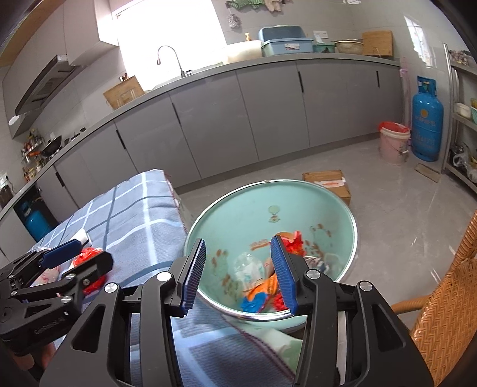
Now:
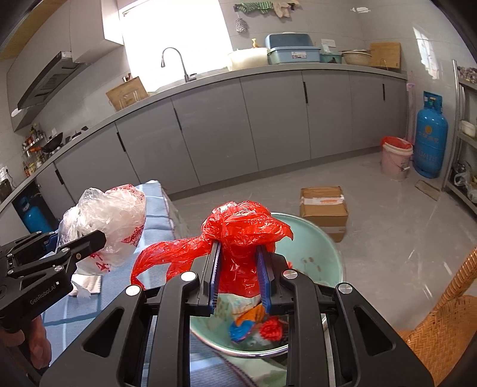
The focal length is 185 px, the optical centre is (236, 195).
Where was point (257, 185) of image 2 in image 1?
[257, 175]
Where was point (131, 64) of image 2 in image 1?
[126, 64]
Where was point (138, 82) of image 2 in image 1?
[134, 81]
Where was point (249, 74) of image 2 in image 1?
[244, 66]
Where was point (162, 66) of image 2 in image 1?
[158, 63]
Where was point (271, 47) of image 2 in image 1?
[265, 40]
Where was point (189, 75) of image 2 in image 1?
[185, 72]
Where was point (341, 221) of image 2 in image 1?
hidden
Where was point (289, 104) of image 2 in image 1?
[286, 94]
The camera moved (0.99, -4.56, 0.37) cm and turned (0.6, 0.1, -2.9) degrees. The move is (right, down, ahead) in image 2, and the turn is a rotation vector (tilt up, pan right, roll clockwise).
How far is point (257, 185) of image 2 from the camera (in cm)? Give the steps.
Match in image 1: (257, 175)
Lens distortion: small
With the camera's turn undone = (257, 175) rotated by (-0.6, -0.1, 2.9) degrees = (258, 178)
Disparity in y = 178 − 185 = -7 px, too small to triangulate
Estimated depth ≈ 128.5 cm
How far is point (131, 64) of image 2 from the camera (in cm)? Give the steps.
Match in image 1: (126, 64)
Lens distortion: too large to triangulate
Estimated depth ≈ 114.6 cm
